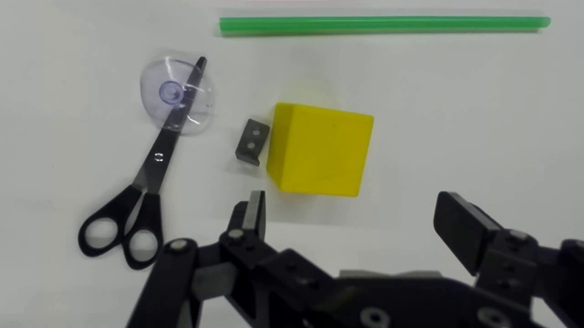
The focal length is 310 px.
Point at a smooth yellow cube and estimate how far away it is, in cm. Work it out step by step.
Position in the image: (321, 135)
Opposite edges: (312, 193), (325, 108)
Span in the image = √((325 - 312)² + (193 - 108)²) = 86 px
Actual span ≈ 4.8 cm
Depth = focal length · actual span / span in the image = 310 · 4.8 / 86 = 17.3 cm
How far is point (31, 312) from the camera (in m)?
0.207
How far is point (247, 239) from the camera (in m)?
0.112
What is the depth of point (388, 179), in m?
0.247
